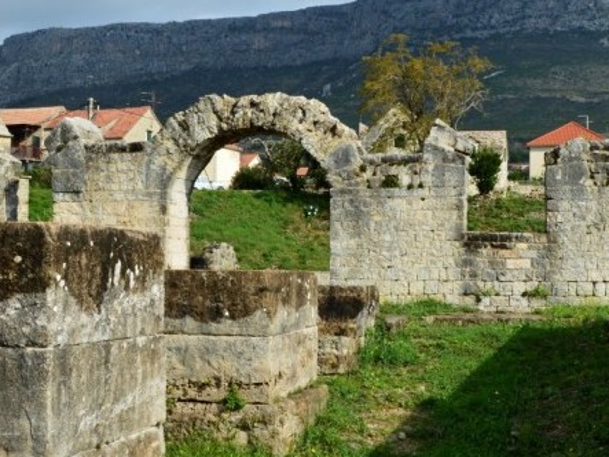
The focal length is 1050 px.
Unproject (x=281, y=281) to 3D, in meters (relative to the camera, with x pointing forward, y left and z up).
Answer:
(9.58, 0.21, -0.48)

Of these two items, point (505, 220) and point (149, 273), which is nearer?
point (149, 273)

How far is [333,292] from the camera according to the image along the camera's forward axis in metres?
13.6

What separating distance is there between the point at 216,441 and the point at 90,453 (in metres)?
3.23

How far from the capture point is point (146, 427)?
254 inches

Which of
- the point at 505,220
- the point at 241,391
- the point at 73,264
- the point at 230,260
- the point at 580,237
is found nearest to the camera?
the point at 73,264

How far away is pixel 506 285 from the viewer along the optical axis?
17494 mm

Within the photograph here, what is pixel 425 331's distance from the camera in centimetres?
1442

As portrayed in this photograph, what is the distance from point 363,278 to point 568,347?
206 inches

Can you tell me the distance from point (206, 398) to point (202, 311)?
75cm

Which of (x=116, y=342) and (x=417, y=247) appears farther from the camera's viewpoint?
(x=417, y=247)

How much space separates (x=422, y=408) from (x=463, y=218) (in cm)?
732

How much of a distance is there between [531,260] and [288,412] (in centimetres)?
925

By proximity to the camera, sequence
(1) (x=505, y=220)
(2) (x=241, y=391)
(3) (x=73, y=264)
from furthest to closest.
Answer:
(1) (x=505, y=220) > (2) (x=241, y=391) > (3) (x=73, y=264)

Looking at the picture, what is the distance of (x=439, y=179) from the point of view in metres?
17.6

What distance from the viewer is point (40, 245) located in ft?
18.0

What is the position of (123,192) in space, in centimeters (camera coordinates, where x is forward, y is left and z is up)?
(1894, 323, 65)

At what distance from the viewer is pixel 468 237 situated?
17589 mm

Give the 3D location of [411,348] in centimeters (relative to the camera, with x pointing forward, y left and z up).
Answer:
(1299, -133, -149)

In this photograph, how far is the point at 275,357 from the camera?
9.33 meters

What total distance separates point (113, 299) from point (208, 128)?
12689 millimetres

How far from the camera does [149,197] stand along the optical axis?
18753 mm
